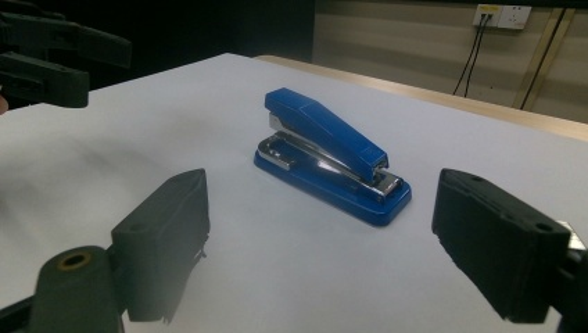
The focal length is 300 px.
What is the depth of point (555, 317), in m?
0.148
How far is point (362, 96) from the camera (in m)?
0.394
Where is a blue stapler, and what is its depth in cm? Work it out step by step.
Pixel: (316, 154)
Endpoints: (271, 126), (410, 196)
Size in the image = √((410 - 271)² + (196 - 126)²) = 156 px
Actual size ≈ 12.8 cm
Distance from the camera = focal length · actual size / size in the image = 300 · 12.8 / 156 = 24.6 cm
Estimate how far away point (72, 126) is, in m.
0.350
